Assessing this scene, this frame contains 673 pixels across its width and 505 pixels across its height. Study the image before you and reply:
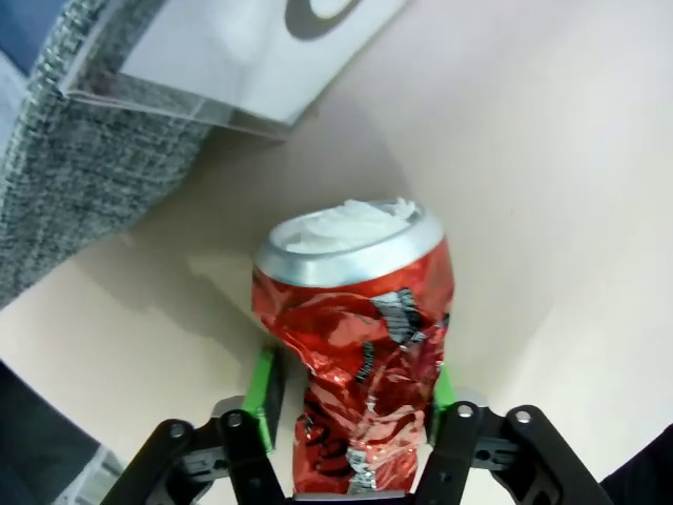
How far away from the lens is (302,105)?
0.109m

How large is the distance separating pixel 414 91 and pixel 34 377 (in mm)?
245

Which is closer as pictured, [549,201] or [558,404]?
[549,201]

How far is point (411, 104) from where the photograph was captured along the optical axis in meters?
0.115

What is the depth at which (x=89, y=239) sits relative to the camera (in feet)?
0.284

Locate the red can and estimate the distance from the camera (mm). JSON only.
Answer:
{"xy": [358, 346], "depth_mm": 96}

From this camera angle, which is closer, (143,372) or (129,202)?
(129,202)

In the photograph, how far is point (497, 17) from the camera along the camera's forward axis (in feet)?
0.333

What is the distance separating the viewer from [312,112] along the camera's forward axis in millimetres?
117

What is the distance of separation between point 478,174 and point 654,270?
0.348 ft

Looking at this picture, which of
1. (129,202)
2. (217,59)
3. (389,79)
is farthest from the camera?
(389,79)

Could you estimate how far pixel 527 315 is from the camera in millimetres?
145

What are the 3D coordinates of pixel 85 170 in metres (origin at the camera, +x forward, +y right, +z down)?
(0.064, -0.051, -0.018)

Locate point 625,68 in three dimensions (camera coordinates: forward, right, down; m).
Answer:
(0.103, 0.110, -0.073)

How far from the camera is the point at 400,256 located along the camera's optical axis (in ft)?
0.295

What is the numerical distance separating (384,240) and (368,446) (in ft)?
0.221

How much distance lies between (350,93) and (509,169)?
0.198 ft

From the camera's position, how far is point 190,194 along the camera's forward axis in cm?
12.8
